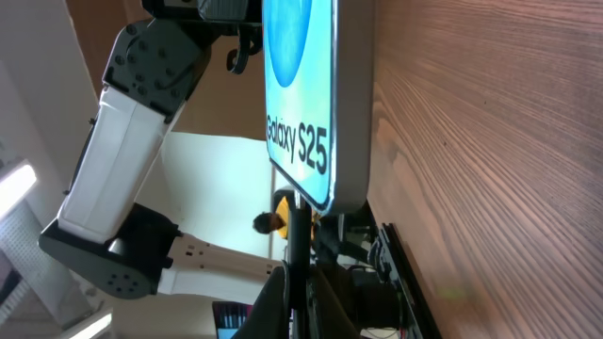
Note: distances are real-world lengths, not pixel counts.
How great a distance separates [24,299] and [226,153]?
2.054m

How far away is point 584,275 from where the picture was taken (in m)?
0.212

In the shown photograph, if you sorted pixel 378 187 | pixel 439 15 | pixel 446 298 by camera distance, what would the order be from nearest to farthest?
pixel 446 298 → pixel 439 15 → pixel 378 187

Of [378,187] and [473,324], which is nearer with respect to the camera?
[473,324]

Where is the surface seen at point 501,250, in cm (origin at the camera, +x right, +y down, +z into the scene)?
(19.4, 7.8, 29.0)

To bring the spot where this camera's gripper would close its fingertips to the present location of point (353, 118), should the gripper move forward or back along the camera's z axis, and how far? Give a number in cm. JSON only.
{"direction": "back", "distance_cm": 4.0}

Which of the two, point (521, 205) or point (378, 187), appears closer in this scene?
point (521, 205)

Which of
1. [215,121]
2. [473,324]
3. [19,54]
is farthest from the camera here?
[19,54]

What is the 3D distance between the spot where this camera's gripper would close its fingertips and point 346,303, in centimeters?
36.7

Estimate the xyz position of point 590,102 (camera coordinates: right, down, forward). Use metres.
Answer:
(0.205, -0.047, 0.213)

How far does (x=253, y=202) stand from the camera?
9.303ft

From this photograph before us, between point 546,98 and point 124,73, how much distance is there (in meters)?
0.348

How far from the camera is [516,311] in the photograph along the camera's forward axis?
269 millimetres

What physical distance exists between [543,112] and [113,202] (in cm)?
40.7

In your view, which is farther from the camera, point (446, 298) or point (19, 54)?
point (19, 54)

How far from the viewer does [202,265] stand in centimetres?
38.0

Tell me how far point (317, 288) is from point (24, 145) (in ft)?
10.428

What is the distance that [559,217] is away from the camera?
233mm

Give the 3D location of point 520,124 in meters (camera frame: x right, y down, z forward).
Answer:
(0.200, -0.040, 0.273)

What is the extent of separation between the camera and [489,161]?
312 millimetres

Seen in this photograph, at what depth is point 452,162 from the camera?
37.6 cm

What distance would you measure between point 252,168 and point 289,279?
2.630 metres

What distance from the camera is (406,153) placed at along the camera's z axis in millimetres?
512

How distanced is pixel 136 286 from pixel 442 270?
375 millimetres

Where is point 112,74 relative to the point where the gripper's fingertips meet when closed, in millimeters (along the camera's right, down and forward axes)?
(-155, -113, 159)

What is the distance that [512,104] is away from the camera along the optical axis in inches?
11.13

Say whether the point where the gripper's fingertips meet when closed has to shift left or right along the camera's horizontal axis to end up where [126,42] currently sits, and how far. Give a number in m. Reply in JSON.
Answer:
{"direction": "left", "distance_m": 0.137}
